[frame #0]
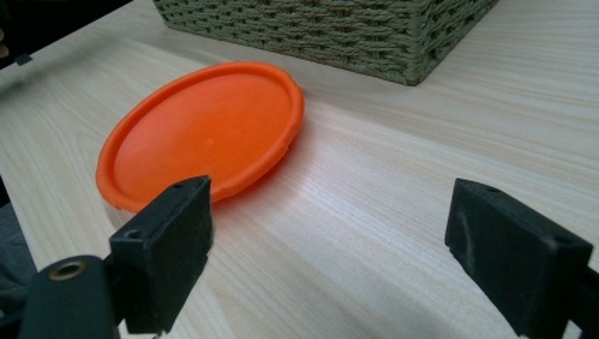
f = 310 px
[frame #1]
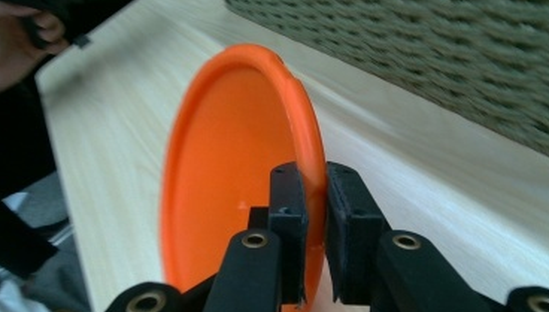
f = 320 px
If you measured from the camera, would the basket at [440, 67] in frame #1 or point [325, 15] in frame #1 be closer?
The basket at [440, 67] in frame #1

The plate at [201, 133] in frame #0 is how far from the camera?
234 mm

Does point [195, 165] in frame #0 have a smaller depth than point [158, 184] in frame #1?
Yes

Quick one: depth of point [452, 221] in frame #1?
160 mm

